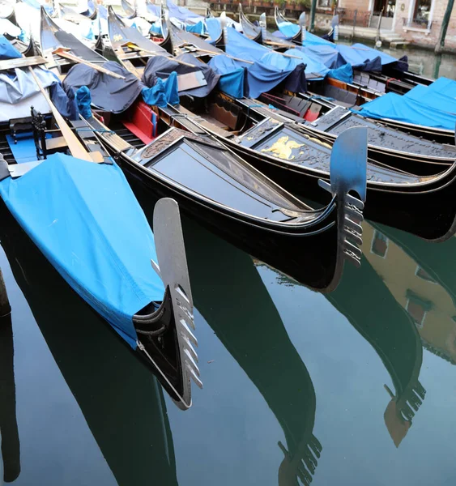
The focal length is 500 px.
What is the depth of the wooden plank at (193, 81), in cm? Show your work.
Opposite edges: (177, 86), (206, 80)
Physical size ≈ 30.2 cm
Apparent size = √((206 - 177)² + (86 - 80)²) = 30 px
Depth = focal length × physical size / apparent size = 500 × 30.2 / 30 = 503.3 cm
